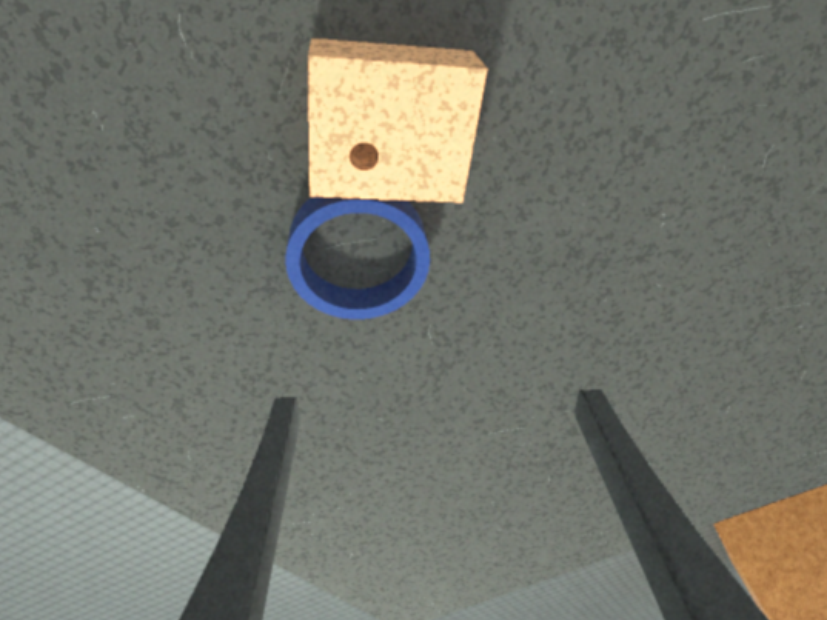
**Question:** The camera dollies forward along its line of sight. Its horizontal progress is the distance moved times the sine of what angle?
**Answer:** 40 deg

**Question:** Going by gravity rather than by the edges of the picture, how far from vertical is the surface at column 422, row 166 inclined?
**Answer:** 90 deg

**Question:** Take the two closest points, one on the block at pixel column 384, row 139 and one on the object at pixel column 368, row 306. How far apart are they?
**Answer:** 0.3 inches

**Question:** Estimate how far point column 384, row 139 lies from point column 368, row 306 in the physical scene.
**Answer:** 5.0 inches

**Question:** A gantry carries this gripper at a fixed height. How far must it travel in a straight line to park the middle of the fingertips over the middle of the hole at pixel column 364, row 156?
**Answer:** 0.7 inches

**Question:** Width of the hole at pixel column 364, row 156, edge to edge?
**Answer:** 0.6 inches

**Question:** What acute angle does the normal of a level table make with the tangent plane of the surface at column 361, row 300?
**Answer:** 1 deg

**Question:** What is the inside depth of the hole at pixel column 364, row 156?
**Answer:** 0.7 inches

